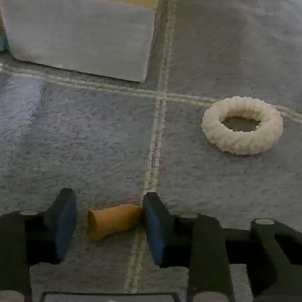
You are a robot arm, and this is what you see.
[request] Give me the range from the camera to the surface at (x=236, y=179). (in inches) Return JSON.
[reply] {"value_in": 7.3}
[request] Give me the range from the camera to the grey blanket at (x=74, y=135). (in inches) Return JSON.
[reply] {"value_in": 7.5}
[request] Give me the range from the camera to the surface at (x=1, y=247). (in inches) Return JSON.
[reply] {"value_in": 2.9}
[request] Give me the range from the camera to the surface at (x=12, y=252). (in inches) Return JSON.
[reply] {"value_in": 2.9}
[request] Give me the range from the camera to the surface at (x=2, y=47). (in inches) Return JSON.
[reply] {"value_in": 8.3}
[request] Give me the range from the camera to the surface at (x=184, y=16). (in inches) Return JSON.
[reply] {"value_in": 10.3}
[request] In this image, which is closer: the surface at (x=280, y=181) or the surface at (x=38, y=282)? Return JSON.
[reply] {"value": "surface at (x=38, y=282)"}
